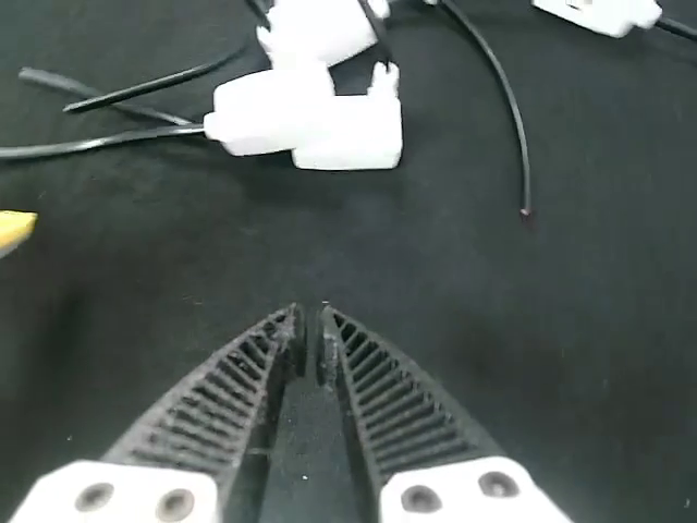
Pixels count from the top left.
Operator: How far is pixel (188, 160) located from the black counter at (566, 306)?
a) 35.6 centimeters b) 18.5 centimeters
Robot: b) 18.5 centimeters
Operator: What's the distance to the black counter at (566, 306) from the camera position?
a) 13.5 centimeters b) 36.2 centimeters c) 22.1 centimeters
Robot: c) 22.1 centimeters
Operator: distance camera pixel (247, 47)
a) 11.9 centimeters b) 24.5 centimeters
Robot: b) 24.5 centimeters
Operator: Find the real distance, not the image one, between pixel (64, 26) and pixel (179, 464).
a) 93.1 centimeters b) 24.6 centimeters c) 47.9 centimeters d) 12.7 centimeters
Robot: b) 24.6 centimeters
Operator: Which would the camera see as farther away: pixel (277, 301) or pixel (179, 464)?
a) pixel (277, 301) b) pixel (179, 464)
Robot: a) pixel (277, 301)
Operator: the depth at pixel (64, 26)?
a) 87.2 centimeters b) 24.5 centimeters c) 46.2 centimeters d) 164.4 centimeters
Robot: b) 24.5 centimeters
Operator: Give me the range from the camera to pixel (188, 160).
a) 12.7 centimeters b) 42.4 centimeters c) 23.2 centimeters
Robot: c) 23.2 centimeters
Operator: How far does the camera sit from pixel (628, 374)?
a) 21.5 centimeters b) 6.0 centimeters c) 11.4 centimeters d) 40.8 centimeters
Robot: a) 21.5 centimeters
